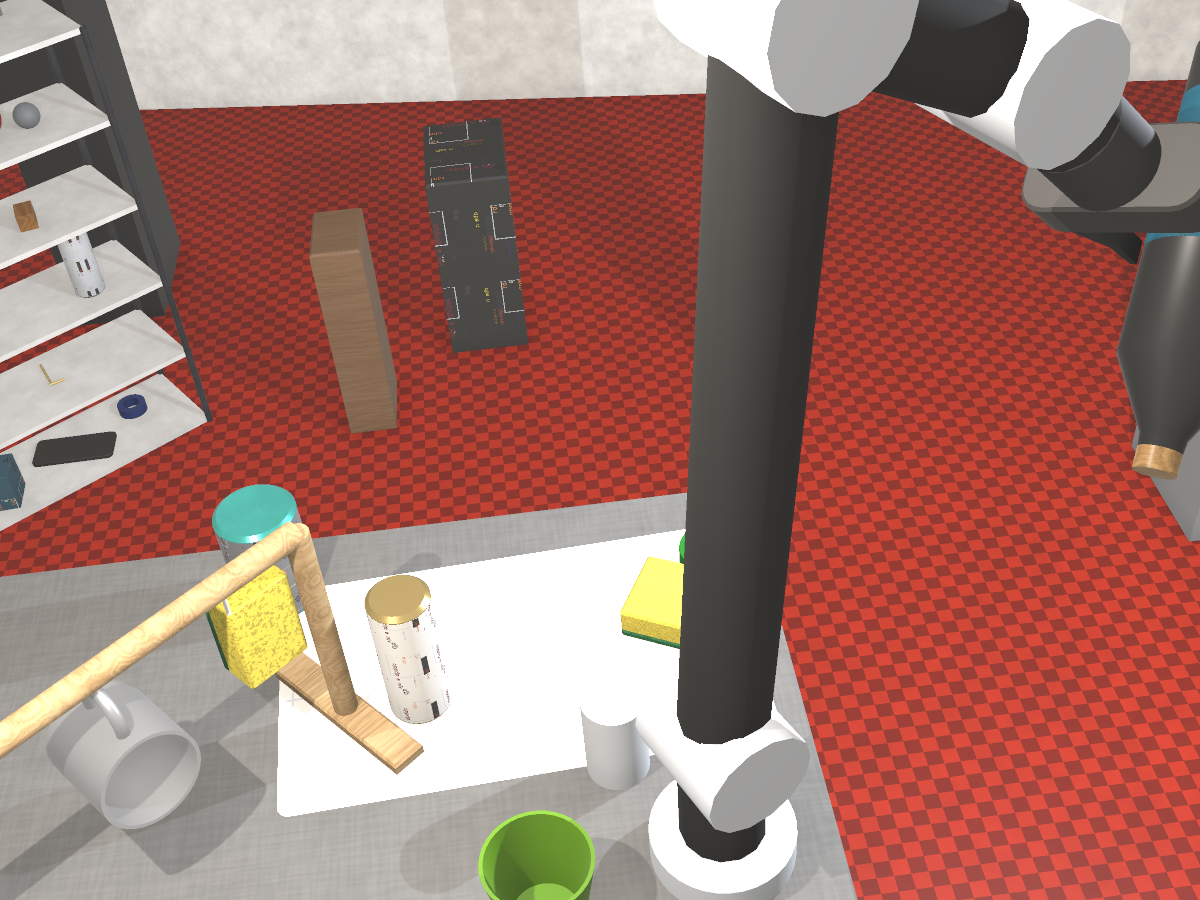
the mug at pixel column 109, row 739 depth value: 979 mm
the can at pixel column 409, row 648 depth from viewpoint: 1122 mm
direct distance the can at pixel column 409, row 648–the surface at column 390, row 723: 92 mm
